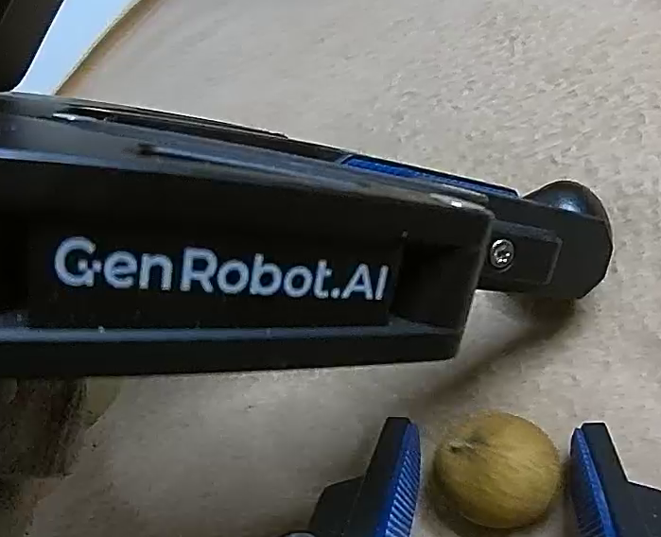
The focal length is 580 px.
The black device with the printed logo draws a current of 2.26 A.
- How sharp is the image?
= The image is somewhat soft and grainy, though the main shapes are clear.
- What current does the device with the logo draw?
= 2.26 A
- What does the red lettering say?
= It's white, and says GenRobot.AI.
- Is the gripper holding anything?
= A round yellow-brown fruit sits between the jaws, but they don't appear to be gripping it.
- If I'm looking through this camera, how far away is the surface at (169, 0)? [inches]
= 14.0
- how far away is the small brown fruit at pixel (497, 471) from the surface at (604, 181)
[inches]
= 3.4
